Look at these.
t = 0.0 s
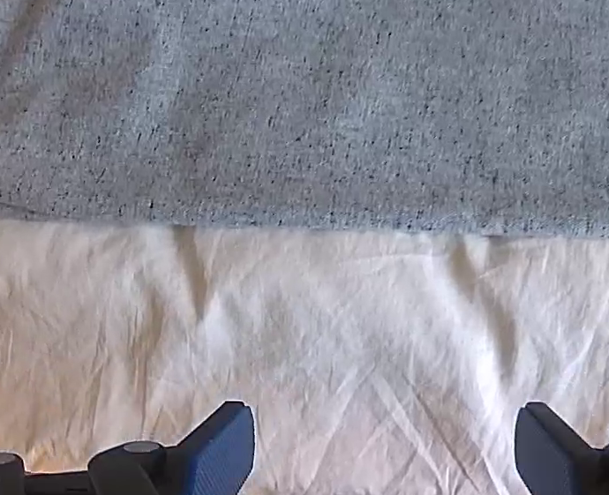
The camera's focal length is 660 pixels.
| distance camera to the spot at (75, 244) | 341 millimeters. |
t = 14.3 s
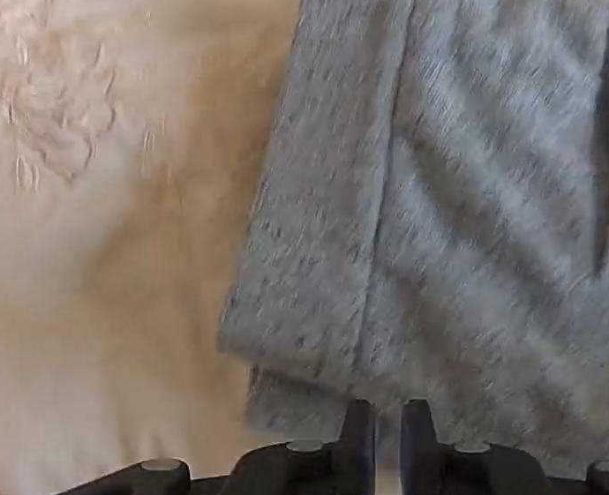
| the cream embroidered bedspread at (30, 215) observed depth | 251 millimeters. |
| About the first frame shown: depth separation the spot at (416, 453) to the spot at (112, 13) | 57 millimeters. |
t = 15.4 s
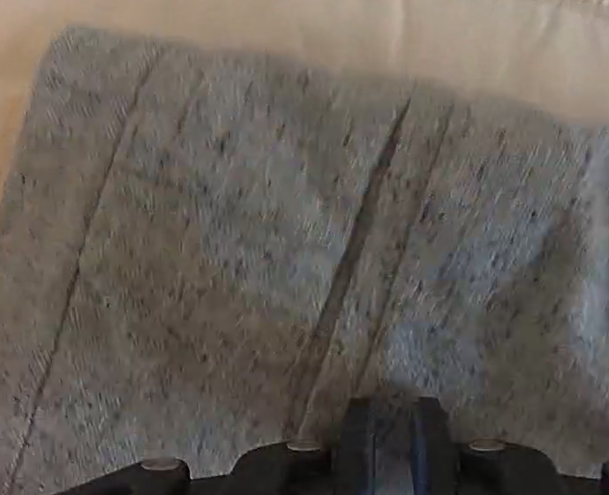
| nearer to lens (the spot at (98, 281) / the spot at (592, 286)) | The spot at (592, 286). |
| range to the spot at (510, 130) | 145 millimeters. |
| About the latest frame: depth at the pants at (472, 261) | 145 millimeters. |
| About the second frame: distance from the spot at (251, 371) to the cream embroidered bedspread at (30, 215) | 112 millimeters. |
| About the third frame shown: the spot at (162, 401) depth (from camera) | 153 millimeters. |
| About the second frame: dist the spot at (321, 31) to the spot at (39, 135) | 130 millimeters. |
